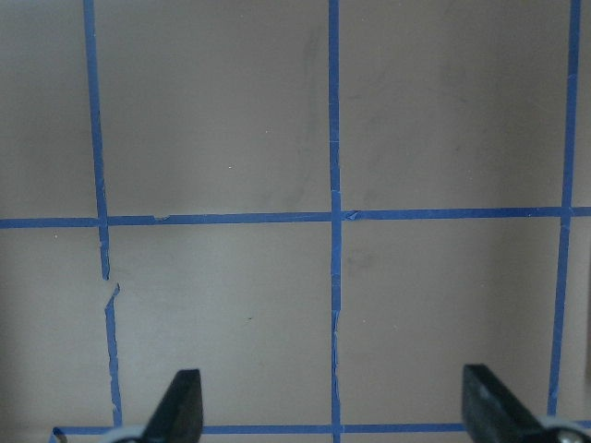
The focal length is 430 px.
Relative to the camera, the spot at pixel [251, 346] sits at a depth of 472 mm.
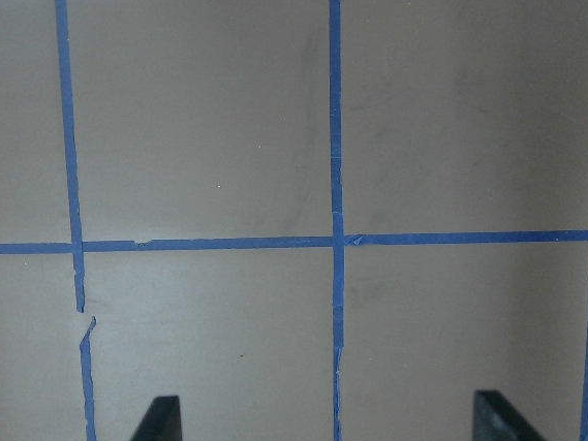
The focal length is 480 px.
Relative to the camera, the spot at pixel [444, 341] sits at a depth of 458 mm.
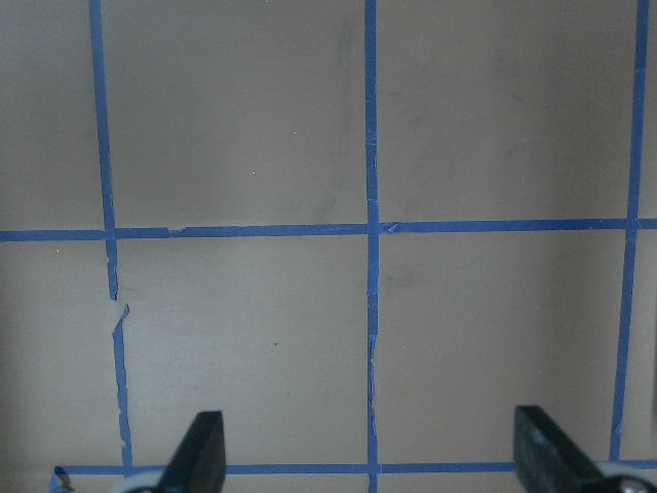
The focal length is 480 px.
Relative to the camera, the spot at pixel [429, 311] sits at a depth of 455 mm.
